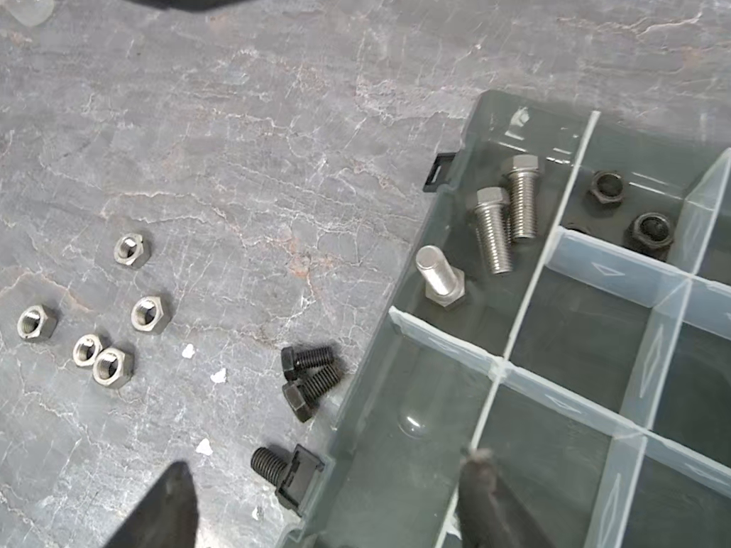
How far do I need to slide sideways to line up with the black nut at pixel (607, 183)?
180 millimeters right
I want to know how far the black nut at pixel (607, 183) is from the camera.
301 millimeters
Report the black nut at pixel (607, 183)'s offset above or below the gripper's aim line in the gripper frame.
27 millimeters down
